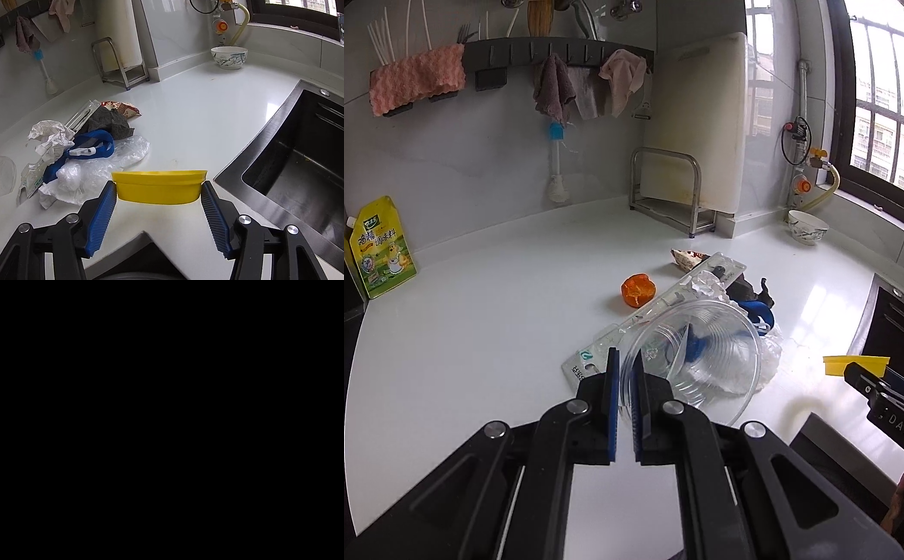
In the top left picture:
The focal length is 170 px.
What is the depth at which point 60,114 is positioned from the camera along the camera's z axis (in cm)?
45.5

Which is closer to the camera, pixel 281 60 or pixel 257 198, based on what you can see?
pixel 257 198

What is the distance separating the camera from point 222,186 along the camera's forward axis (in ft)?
0.607

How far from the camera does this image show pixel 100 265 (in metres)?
0.137

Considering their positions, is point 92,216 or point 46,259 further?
point 46,259

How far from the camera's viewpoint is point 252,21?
1.705ft

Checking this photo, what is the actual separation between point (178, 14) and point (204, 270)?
1.926 feet

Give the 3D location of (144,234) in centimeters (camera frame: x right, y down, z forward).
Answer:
(-2.7, 9.7, 15.8)

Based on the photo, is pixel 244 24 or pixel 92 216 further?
pixel 244 24

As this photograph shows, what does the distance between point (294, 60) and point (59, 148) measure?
0.627 m

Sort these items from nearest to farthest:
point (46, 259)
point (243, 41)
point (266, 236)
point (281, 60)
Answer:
point (266, 236) → point (46, 259) → point (281, 60) → point (243, 41)

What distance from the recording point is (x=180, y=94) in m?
0.386

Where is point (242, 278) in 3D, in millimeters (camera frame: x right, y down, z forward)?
(26, 47, 42)

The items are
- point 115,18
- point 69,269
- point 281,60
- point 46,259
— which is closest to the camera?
point 69,269

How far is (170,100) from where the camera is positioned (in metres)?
0.370

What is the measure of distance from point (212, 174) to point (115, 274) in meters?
0.183

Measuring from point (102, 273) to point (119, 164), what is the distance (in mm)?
144

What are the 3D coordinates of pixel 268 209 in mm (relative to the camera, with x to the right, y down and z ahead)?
(101, 71, 150)

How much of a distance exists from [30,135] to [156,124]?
0.208m

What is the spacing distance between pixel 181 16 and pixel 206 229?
553 millimetres

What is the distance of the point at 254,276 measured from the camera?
42 mm

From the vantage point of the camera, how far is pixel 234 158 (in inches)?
8.41

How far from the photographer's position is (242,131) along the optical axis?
0.253 meters
